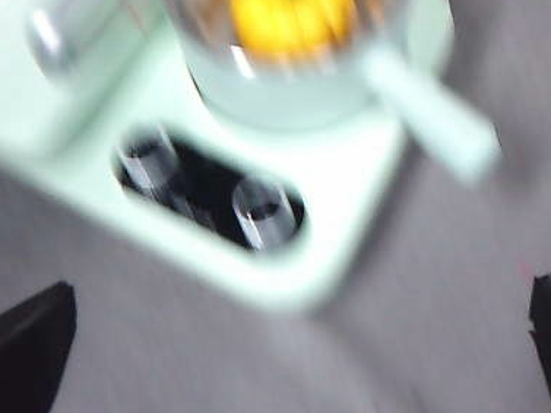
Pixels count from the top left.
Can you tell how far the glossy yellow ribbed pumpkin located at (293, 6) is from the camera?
16.4 inches.

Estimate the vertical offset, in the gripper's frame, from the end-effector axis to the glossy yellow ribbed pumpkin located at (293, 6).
Up by 0.1 inches.

